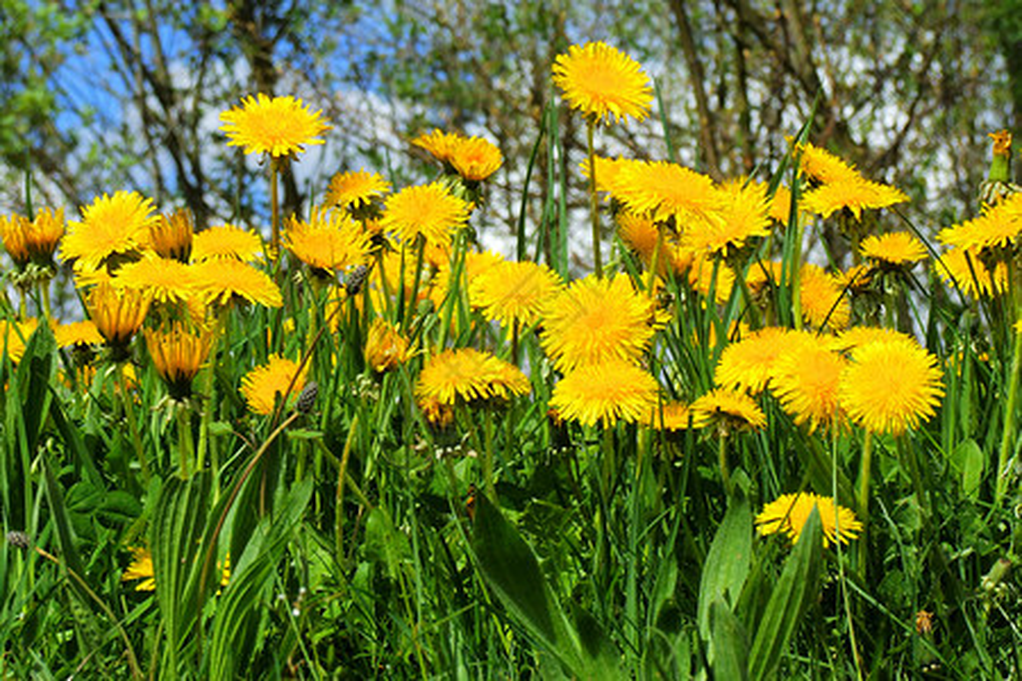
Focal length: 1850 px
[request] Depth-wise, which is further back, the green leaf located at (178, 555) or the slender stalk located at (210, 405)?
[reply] The slender stalk.
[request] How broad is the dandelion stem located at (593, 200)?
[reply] About 0.4 centimeters.
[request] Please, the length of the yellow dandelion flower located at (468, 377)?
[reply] About 4.2 centimeters.
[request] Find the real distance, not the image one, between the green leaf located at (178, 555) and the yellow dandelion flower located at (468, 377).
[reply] About 12.8 centimeters.
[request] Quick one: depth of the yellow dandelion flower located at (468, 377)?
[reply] About 71.2 centimeters.
